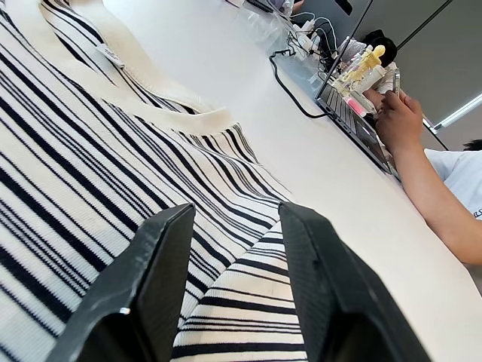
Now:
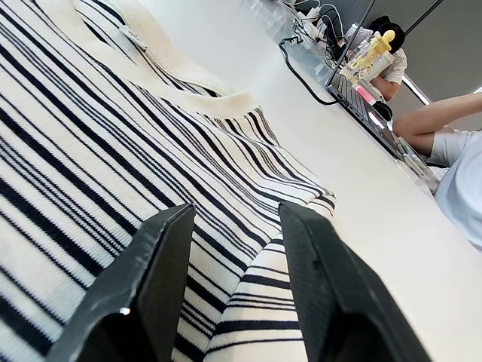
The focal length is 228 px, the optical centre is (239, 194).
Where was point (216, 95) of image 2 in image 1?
[194, 112]
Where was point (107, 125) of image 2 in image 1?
[72, 145]
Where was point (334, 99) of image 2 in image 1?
[322, 112]
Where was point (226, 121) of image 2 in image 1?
[203, 137]
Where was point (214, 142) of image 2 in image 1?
[187, 159]
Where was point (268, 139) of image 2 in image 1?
[246, 156]
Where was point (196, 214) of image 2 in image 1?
hidden
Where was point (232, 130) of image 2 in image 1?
[208, 146]
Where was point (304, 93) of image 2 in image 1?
[292, 106]
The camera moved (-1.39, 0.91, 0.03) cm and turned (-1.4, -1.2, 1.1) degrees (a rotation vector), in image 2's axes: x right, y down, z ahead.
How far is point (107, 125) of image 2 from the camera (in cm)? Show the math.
In image 1: (72, 145)
Lens distortion: small
Without the rotation = (72, 145) rotated by (1.4, 1.2, -1.1) degrees = (77, 143)
Parallax in x = 77 - 107 = -30 px
Pixels from centre = 77 - 239 = -162 px
Depth = (focal length * move right - pixels from centre * move ahead) / parallax = (228 * (-1.39) - (-162) * 0.03) / (-30) = (-316.92 - (-4.86)) / (-30) = -312.06 / (-30) = 10.4 cm
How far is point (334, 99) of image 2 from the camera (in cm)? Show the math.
In image 1: (322, 112)
Lens distortion: small
Without the rotation = (322, 112) rotated by (1.4, 1.2, -1.1) degrees = (327, 103)
Parallax in x = 327 - 334 = -7 px, too small to triangulate
Depth ≈ 46.5 cm
